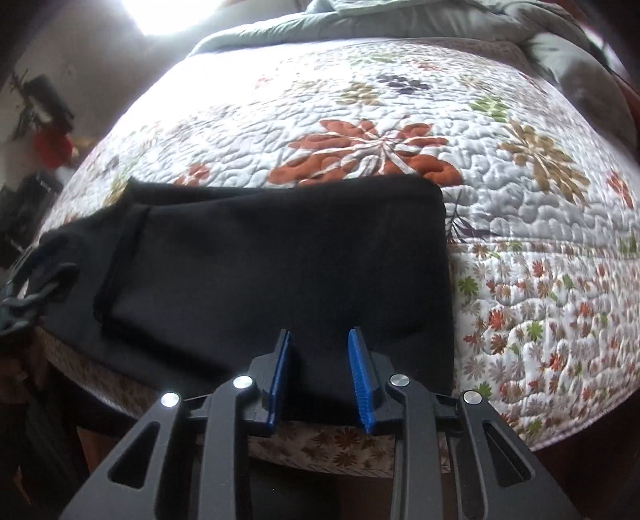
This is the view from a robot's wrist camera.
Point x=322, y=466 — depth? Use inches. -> 4.1 inches.
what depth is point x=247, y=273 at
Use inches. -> 5.7 inches.
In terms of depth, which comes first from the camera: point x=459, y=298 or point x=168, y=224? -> Point x=459, y=298.
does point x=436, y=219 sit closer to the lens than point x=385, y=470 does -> Nope.
